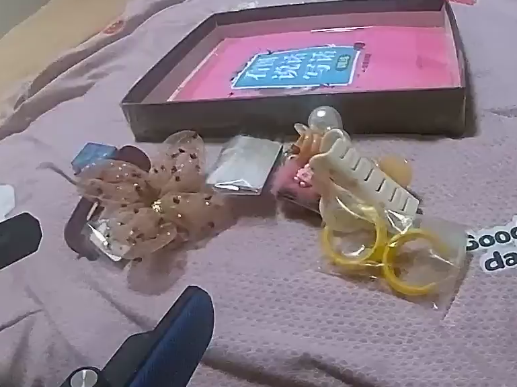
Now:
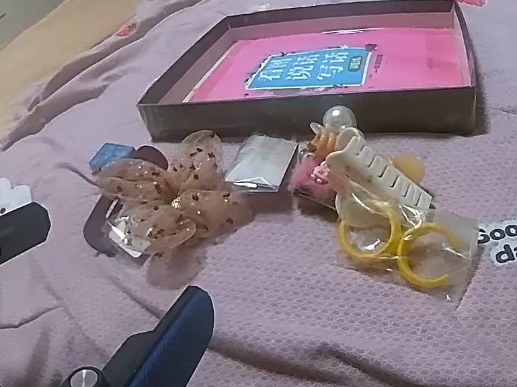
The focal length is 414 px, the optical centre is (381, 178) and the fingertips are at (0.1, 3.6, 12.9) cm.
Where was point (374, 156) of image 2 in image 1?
[360, 159]
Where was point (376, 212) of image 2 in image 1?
[361, 217]
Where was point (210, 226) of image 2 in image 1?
[191, 230]
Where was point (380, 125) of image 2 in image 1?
[366, 126]
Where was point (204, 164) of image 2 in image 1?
[186, 166]
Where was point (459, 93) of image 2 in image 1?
[449, 94]
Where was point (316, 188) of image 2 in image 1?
[299, 191]
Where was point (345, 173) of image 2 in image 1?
[330, 176]
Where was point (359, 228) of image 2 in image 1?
[343, 233]
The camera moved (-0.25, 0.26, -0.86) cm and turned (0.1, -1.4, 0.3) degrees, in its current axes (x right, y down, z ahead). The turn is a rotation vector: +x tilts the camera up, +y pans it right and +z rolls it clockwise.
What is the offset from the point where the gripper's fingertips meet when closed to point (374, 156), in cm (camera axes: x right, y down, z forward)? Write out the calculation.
Same point in image 1: (360, 159)
Lens distortion: small
Without the rotation = (360, 159) rotated by (-0.1, 1.4, -0.3) degrees = (370, 160)
Disparity in x = 370 − 374 = -4 px, too small to triangulate
Depth by eye ≈ 25.4 cm
Right of the camera = (x − centre x) × depth ÷ focal length = (374 − 381) × 25.4 ÷ 414 = -0.4 cm
Down from the camera = (y − centre y) × depth ÷ focal length = (156 − 178) × 25.4 ÷ 414 = -1.3 cm
Offset = (right, down, depth) − fingertips = (-0.4, -1.3, 25.4) − (0.1, 3.6, 12.9) = (-0.5, -4.9, 12.5) cm
Between the fingers? no
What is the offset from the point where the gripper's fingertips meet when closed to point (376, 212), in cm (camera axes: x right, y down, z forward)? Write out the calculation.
Same point in image 1: (361, 217)
Lens distortion: small
Without the rotation = (361, 217) rotated by (-0.1, 1.4, -0.3) degrees = (371, 218)
Disparity in y = 218 − 212 = 6 px, too small to triangulate
Depth by eye ≈ 24.4 cm
Right of the camera = (x − centre x) × depth ÷ focal length = (376 − 381) × 24.4 ÷ 414 = -0.3 cm
Down from the camera = (y − centre y) × depth ÷ focal length = (212 − 178) × 24.4 ÷ 414 = 2.0 cm
Offset = (right, down, depth) − fingertips = (-0.3, 2.0, 24.4) − (0.1, 3.6, 12.9) = (-0.4, -1.6, 11.5) cm
Between the fingers? no
